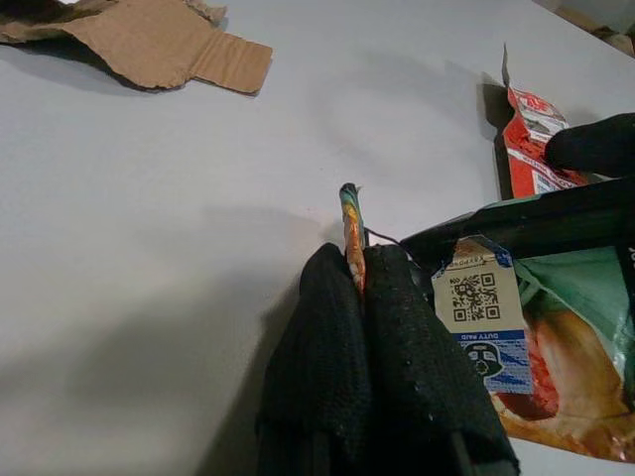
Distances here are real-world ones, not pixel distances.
measured distance pixel x=183, y=165 to pixel x=112, y=441 - 8.2 centimeters
pixel x=183, y=165 range from camera - 12.9 centimeters
pixel x=298, y=236 depth (from camera) - 12.3 centimeters
pixel x=139, y=379 distance from viewpoint - 8.4 centimeters
closer to viewer pixel x=79, y=95 vs pixel x=226, y=408 - Pixel x=226, y=408
far object pixel x=112, y=441 vs pixel x=482, y=124 - Pixel x=482, y=124
